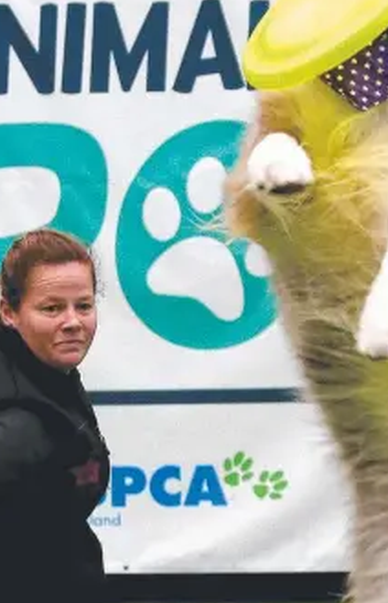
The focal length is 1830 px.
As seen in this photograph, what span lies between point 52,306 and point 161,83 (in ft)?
15.5

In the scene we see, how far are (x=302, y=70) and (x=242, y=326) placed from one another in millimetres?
5451

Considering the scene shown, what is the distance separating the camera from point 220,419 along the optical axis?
8240 mm

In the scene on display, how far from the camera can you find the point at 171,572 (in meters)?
8.25

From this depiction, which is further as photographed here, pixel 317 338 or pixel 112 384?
pixel 112 384

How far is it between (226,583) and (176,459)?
2.55 feet

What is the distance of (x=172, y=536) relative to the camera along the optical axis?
325 inches

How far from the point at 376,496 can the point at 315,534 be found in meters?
5.19

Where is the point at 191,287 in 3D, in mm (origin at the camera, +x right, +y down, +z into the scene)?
(-12, -61, 8243)

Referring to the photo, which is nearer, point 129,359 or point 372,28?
point 372,28

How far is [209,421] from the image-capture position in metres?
8.25

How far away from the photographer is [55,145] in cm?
829

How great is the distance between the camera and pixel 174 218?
8.24 meters

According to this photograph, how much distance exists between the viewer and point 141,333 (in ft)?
27.1

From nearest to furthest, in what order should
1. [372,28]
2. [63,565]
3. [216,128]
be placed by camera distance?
[372,28] < [63,565] < [216,128]

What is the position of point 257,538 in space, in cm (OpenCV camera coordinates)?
(29, 107, 823)

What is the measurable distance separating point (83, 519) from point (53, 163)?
15.4ft

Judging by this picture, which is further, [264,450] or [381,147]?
[264,450]

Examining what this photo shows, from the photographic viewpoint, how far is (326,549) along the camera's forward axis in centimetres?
822

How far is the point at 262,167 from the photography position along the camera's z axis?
282cm

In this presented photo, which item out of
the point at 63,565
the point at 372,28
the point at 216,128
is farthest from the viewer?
the point at 216,128

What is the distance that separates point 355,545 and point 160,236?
5177 mm

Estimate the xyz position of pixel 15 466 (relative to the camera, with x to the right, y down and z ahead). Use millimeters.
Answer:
(-341, 316, 3485)
